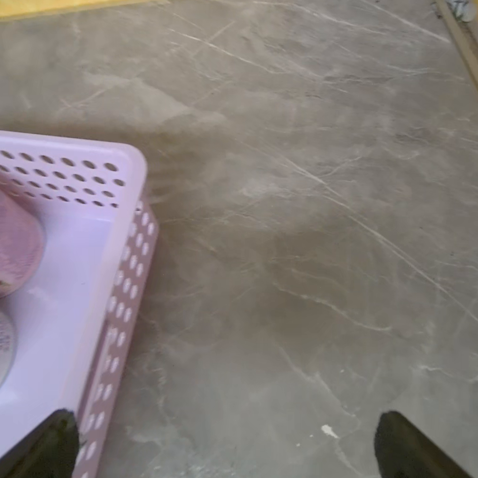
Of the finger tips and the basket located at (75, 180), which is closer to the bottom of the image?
The finger tips
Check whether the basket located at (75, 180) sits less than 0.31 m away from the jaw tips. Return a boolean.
True
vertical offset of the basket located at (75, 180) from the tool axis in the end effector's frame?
Up 0.024 m
